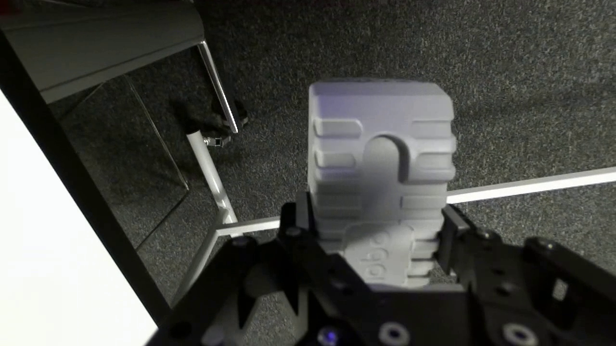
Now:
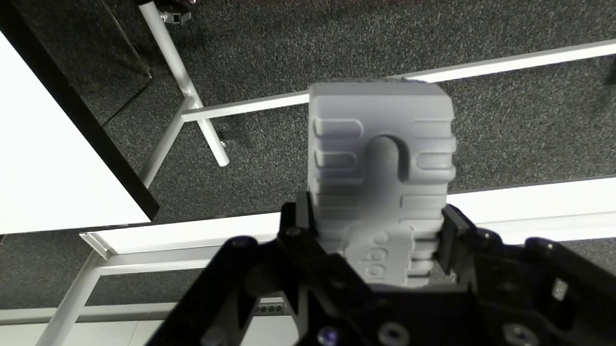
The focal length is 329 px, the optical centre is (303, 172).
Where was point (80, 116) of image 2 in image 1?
[153, 300]
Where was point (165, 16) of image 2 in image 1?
[208, 141]
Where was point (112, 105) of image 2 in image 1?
[149, 212]
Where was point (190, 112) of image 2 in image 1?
[224, 227]
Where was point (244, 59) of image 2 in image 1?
[276, 173]
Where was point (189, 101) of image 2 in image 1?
[224, 213]
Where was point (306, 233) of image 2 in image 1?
on the gripper
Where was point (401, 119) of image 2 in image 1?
moved
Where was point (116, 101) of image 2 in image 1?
[153, 209]
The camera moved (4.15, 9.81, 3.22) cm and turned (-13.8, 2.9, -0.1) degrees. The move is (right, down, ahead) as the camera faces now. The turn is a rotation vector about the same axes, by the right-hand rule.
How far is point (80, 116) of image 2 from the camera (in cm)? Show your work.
In image 1: (153, 300)
Lens distortion: small
With the camera's turn undone = (153, 300) rotated by (13.8, -2.9, 0.1) degrees = (142, 217)
Disparity in y = 217 - 116 = 101 px
Pixels from centre = 217 - 172 = 45 px
Depth = (focal length * move down - pixels from centre * move ahead) / disparity = (329 * 9.81 - 45 * 3.22) / 101 = (3227.49 - 144.9) / 101 = 3082.59 / 101 = 30.5 cm
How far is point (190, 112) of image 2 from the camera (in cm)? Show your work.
In image 1: (224, 227)
Lens distortion: small
With the camera's turn undone = (224, 227) rotated by (13.8, -2.9, 0.1) degrees = (207, 147)
Disparity in y = 147 - 112 = 35 px
Pixels from centre = 147 - 172 = -25 px
Depth = (focal length * move down - pixels from centre * move ahead) / disparity = (329 * 9.81 - (-25) * 3.22) / 35 = (3227.49 - (-80.5)) / 35 = 3307.99 / 35 = 94.5 cm
